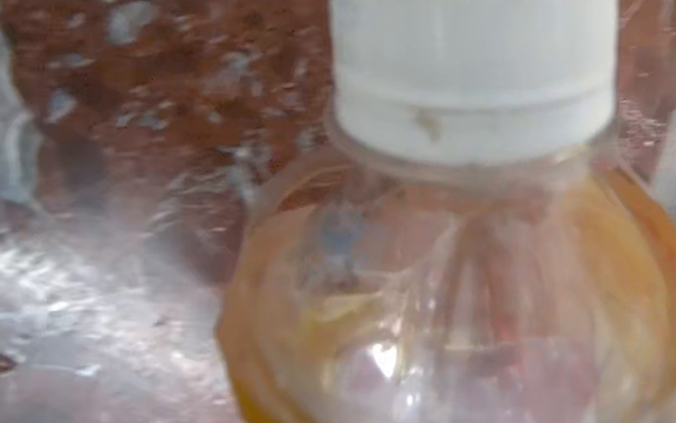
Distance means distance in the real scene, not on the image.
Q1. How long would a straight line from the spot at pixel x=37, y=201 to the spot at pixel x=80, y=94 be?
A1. roughly 2.1 cm

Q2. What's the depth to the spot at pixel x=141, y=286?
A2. roughly 14.3 cm

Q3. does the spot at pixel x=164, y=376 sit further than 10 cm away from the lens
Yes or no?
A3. yes

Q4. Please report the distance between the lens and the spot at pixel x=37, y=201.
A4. roughly 12.7 cm

